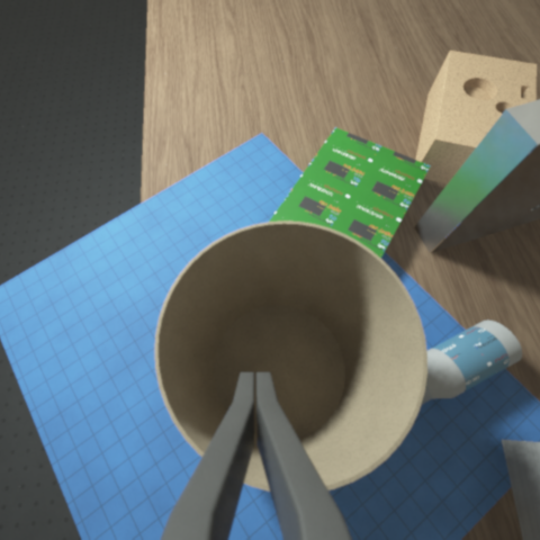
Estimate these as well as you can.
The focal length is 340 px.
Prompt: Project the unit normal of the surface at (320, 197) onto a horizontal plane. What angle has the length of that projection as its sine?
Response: 0 deg

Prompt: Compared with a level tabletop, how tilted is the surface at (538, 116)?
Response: 0 deg

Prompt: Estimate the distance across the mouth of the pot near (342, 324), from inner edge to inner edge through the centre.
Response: 0.169 m

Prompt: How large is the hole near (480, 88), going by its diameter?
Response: 0.040 m

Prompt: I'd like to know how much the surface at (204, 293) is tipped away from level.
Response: 84 deg

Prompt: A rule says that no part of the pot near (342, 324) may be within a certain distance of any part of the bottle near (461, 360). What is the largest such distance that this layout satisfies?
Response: 0.039 m

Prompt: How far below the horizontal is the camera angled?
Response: 66 deg

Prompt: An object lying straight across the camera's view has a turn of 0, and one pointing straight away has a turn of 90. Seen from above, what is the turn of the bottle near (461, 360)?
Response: 27 deg

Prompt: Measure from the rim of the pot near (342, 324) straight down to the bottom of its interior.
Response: 0.144 m

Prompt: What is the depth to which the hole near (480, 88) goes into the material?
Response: 0.013 m

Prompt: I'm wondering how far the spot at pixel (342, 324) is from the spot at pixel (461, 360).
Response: 0.107 m

